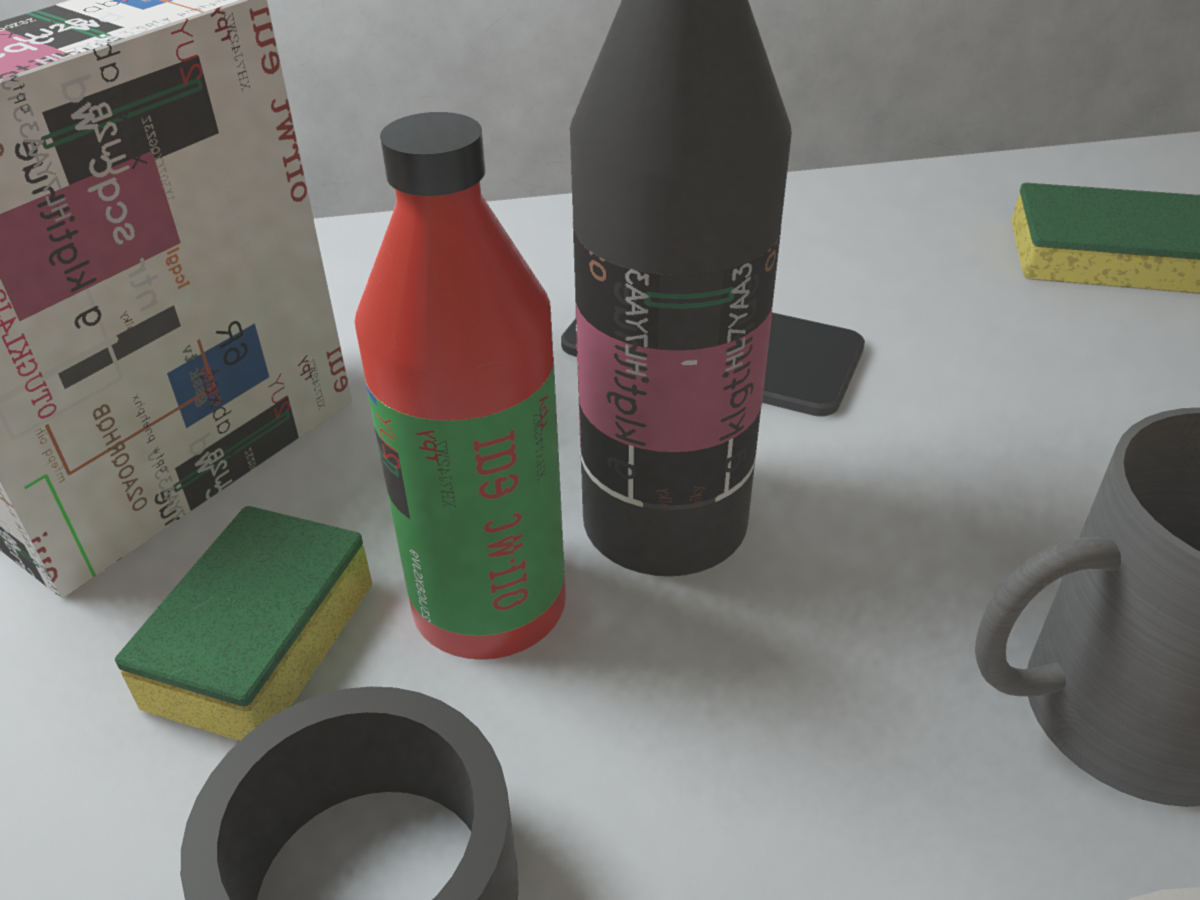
As the crow flies, the bottle @ (463, 400) to the sponge @ (247, 623) is one hundred thirty-five millimetres.
The distance of the spot at (1062, 635) from the mug @ (1119, 622) is about thirty-four millimetres.
Seen from the camera, the mug @ (1119, 622) lies at a depth of three hundred thirty-six millimetres.
The spot at (665, 469) lies at roughly four hundred ten millimetres from the camera.
